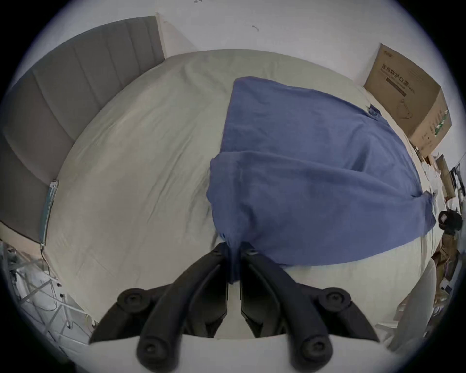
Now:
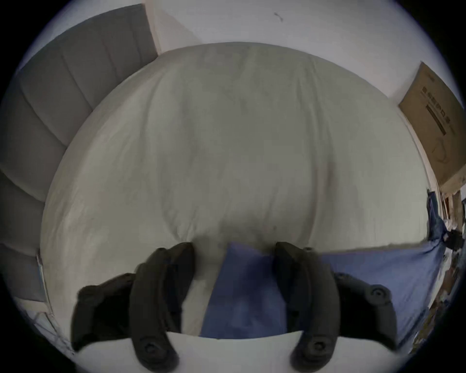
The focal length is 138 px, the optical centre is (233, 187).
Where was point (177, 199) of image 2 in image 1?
[213, 92]
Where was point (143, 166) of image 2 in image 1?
[193, 88]
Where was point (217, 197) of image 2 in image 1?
[231, 90]
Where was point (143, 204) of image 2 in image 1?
[196, 95]
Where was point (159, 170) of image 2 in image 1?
[202, 87]
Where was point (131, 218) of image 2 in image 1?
[189, 99]
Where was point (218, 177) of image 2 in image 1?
[230, 87]
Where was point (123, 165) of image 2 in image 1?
[178, 90]
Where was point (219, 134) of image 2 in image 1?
[228, 79]
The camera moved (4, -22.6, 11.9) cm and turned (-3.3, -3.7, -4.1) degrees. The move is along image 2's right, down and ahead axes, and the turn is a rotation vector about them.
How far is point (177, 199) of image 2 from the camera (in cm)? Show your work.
Same point in image 1: (213, 92)
Lens distortion: too large to triangulate
Estimated depth ≈ 11.6 cm
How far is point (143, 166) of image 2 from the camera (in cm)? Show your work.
Same point in image 1: (193, 88)
Lens distortion: too large to triangulate
Estimated depth ≈ 13.1 cm
